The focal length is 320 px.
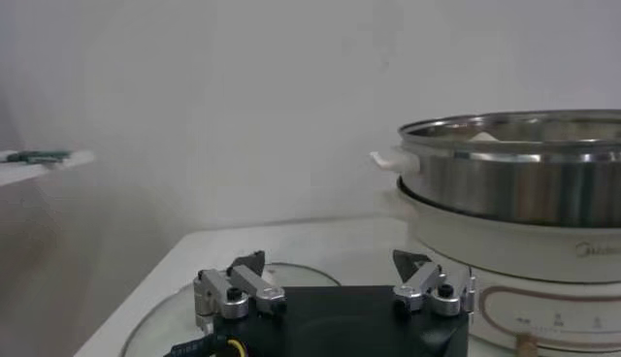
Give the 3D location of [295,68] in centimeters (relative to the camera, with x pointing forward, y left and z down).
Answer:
(63.5, 3.6, -22.5)

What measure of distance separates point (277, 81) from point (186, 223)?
1.230 feet

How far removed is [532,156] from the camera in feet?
0.855

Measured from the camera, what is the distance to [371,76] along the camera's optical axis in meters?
0.641

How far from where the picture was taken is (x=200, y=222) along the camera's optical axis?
2.358 ft

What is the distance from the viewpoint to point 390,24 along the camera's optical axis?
615 mm

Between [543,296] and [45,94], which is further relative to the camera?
[45,94]

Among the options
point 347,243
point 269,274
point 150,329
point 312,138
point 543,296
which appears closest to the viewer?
point 543,296

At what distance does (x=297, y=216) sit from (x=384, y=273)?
0.277m

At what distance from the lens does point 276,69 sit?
2.082 ft

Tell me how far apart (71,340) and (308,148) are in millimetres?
769

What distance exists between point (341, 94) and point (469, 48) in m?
0.270

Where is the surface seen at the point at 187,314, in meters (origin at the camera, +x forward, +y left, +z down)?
(0.430, 0.171, 0.181)

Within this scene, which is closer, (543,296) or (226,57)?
(543,296)

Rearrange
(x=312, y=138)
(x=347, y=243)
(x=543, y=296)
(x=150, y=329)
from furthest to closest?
(x=312, y=138) > (x=347, y=243) > (x=150, y=329) > (x=543, y=296)

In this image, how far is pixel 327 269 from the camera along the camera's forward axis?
51.7cm

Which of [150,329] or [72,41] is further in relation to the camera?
[72,41]

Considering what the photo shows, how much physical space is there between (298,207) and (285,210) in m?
0.030

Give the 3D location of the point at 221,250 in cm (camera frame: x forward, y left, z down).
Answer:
(61.1, 17.6, 13.3)

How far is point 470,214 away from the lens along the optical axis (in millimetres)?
306

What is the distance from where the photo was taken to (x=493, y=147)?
0.277 meters

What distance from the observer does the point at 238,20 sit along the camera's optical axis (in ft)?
1.999

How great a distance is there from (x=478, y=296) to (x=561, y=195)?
12.8 cm
